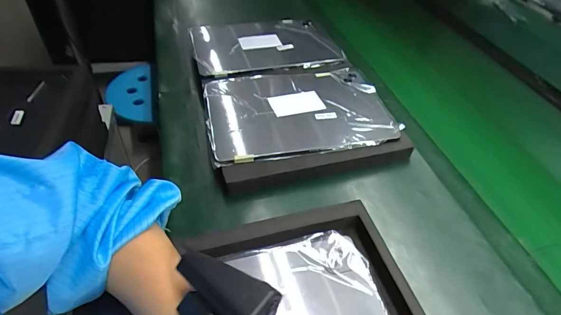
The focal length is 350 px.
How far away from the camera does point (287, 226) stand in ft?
1.202

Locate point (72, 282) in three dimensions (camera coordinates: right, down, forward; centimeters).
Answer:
(-15.8, 9.5, 26.4)

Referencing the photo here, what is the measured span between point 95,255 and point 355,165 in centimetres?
31.9

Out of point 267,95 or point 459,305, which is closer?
point 459,305

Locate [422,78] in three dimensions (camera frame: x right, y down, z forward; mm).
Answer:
(429, -241, 1048)

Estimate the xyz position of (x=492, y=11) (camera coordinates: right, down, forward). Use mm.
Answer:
(621, -427, 1013)

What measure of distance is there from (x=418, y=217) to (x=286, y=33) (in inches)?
16.54

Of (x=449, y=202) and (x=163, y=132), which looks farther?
(x=163, y=132)

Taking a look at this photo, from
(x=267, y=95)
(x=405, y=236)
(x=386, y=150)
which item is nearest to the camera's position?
(x=405, y=236)

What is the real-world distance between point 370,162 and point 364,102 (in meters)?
0.107

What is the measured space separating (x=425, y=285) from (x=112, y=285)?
310 millimetres

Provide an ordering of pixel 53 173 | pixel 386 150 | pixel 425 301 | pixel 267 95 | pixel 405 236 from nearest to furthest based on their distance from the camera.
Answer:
pixel 53 173 < pixel 425 301 < pixel 405 236 < pixel 386 150 < pixel 267 95

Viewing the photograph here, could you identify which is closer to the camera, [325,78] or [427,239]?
[427,239]

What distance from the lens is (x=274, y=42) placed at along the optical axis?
636 mm

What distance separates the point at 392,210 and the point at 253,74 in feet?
0.998

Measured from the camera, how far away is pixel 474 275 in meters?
0.383

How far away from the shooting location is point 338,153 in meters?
0.454

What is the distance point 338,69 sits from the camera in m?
0.583

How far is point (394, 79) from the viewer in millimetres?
1012

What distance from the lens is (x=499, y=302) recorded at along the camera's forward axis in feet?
1.182

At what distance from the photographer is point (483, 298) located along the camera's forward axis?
14.35 inches

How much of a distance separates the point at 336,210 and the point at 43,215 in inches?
10.64

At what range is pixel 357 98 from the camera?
0.532 m
